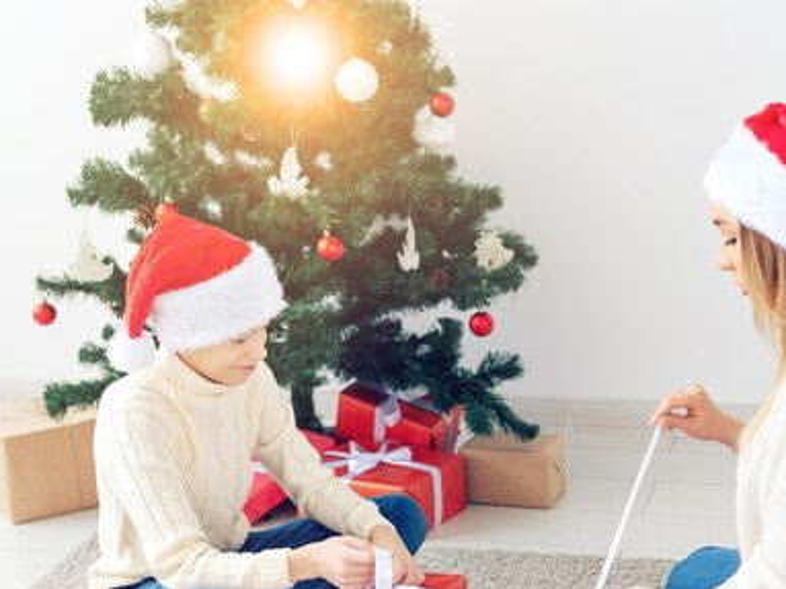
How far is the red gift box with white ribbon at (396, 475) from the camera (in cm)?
287.3
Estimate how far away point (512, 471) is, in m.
2.959
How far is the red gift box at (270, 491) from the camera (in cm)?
288.3
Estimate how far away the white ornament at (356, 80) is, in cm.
262.1
